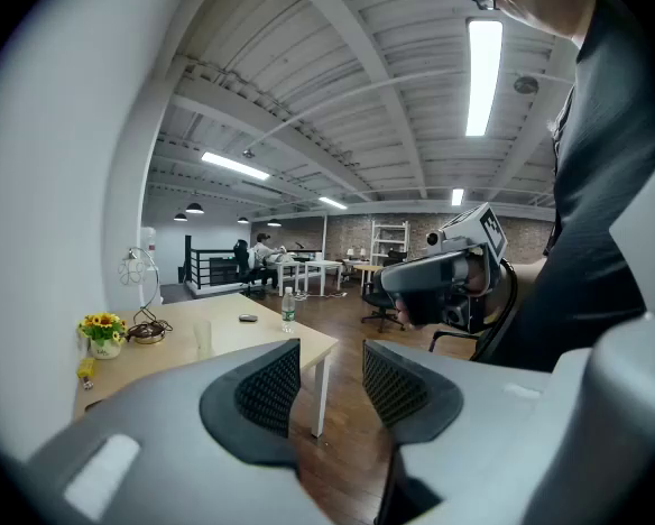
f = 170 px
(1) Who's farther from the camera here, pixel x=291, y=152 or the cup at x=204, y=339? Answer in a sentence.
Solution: Given pixel x=291, y=152 and the cup at x=204, y=339, the farther one from the lens is pixel x=291, y=152.
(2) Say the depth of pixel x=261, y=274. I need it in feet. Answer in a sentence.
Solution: Measured from the camera, pixel x=261, y=274 is 11.5 feet away.
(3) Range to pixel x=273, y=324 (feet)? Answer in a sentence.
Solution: Pixel x=273, y=324 is at a depth of 2.9 feet.
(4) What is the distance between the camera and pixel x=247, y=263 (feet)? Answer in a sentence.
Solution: Measured from the camera, pixel x=247, y=263 is 10.2 feet away.
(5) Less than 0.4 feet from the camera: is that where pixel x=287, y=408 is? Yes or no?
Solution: yes
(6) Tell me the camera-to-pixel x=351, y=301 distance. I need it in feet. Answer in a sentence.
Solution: From the viewpoint of this photo, pixel x=351, y=301 is 12.4 feet away.
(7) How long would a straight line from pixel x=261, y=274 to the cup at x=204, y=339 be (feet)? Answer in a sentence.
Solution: Going straight from pixel x=261, y=274 to the cup at x=204, y=339 covers 10.1 feet.
